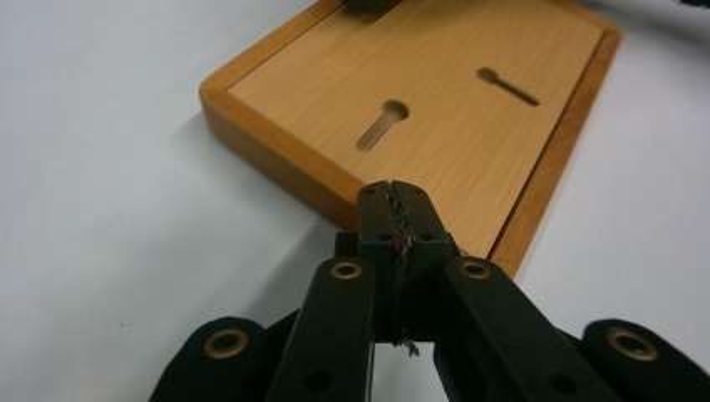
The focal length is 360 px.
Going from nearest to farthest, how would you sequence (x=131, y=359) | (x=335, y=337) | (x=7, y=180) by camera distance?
(x=335, y=337), (x=131, y=359), (x=7, y=180)

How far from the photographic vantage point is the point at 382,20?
160 millimetres

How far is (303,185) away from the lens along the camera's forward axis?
12.4cm

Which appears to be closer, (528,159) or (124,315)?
(124,315)

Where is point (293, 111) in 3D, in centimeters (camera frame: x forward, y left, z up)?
(12.8, 2.2, 3.2)

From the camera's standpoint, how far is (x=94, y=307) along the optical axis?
0.108 metres

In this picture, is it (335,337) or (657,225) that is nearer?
(335,337)

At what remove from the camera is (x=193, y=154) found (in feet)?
0.453

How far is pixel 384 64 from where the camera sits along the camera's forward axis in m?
0.146

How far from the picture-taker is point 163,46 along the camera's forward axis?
0.163 m

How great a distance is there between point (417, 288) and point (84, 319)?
0.099m

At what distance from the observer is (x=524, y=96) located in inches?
5.92

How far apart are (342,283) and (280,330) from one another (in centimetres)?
1.3

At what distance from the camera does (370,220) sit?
82 mm

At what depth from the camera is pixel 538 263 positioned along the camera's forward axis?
135mm

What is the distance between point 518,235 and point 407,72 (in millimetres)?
76

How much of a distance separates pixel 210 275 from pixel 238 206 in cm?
2.6

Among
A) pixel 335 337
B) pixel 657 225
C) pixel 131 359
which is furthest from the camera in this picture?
pixel 657 225

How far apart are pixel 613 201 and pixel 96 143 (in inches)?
8.24

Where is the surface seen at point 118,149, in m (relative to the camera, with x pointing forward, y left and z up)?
(0.135, 0.089, 0.019)

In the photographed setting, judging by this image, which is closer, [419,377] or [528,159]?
[419,377]

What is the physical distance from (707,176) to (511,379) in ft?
0.622

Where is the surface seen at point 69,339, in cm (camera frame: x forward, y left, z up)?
(10.3, 8.2, -4.0)
